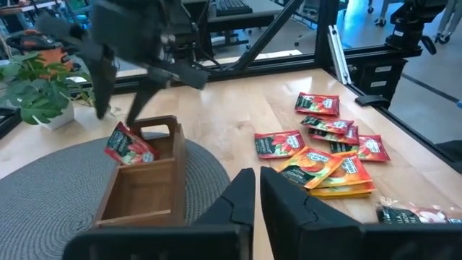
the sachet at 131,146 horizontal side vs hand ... left
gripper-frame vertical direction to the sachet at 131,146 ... down
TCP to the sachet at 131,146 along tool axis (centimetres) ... 19.3
